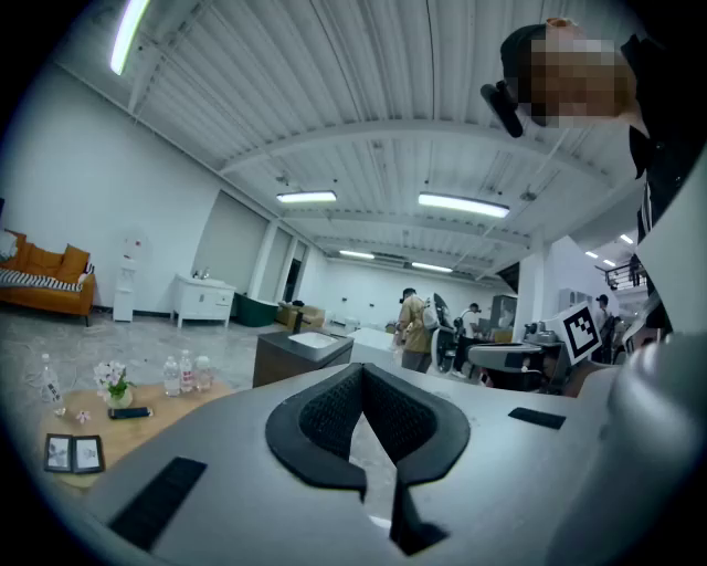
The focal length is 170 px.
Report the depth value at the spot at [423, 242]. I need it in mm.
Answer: 4179 millimetres
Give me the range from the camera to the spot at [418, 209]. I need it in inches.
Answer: 110.4 inches
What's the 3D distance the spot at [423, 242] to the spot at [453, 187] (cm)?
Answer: 223.2 centimetres
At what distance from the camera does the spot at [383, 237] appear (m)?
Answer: 4.441 metres
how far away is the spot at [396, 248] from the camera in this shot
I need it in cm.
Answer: 481.1 centimetres
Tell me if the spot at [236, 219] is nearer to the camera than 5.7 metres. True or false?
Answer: True
